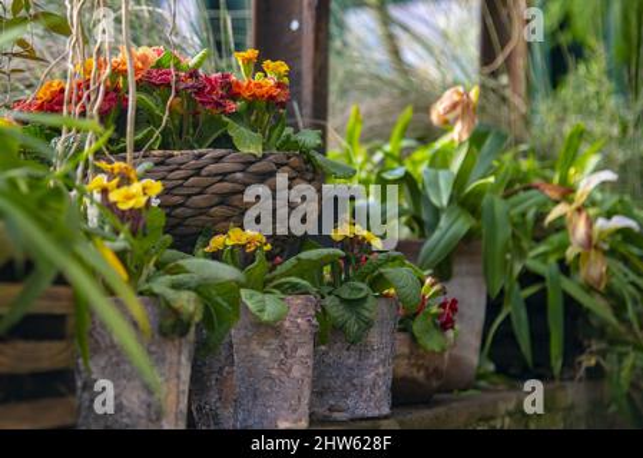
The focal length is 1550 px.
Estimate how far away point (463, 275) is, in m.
2.039
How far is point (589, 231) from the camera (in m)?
2.030
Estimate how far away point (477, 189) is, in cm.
203.4
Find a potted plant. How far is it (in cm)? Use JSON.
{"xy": [195, 132], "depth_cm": 164.6}
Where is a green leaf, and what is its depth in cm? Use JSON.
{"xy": [556, 318], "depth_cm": 207.3}
